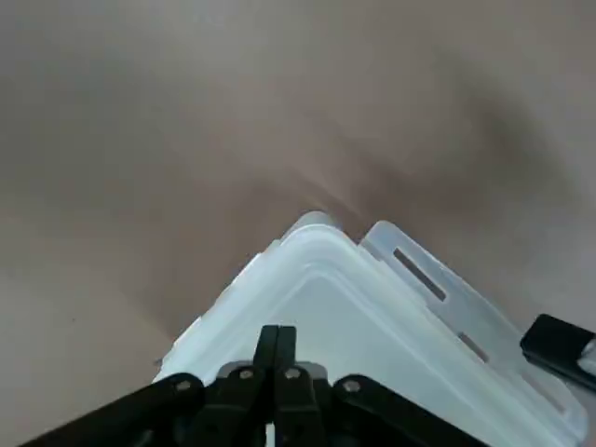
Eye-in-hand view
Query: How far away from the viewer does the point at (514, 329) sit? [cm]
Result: 19 cm.
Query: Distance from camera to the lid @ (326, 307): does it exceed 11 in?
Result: No.
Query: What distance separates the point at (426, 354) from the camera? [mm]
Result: 173 mm.
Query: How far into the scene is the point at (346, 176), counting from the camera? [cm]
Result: 28 cm.
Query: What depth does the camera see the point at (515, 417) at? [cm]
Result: 19 cm.
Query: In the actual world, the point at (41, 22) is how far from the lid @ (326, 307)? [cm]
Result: 30 cm.
